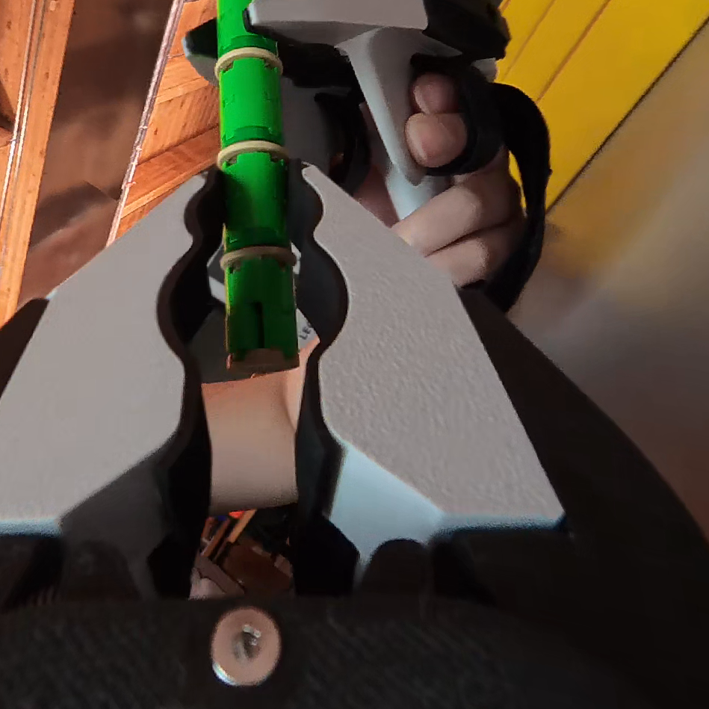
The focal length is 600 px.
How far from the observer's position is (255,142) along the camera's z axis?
5.19 inches

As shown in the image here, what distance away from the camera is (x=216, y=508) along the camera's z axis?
471 millimetres

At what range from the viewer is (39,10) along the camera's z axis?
2.890 m

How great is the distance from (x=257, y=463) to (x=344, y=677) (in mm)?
416

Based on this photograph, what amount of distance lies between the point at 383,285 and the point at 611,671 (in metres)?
0.055

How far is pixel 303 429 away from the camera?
0.081 metres

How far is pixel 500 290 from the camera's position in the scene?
0.835ft

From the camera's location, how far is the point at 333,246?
0.104 metres

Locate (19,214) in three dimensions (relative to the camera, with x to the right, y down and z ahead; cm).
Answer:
(-232.9, -96.3, 378.5)

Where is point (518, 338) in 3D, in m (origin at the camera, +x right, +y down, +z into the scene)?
(0.023, -0.004, 0.093)

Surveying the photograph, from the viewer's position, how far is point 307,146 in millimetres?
200

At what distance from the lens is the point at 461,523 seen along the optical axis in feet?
0.234

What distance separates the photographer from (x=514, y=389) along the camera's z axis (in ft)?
0.280

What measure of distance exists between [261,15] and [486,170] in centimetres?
12.5

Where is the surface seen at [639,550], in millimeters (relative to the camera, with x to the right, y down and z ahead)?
(28, 18, 72)
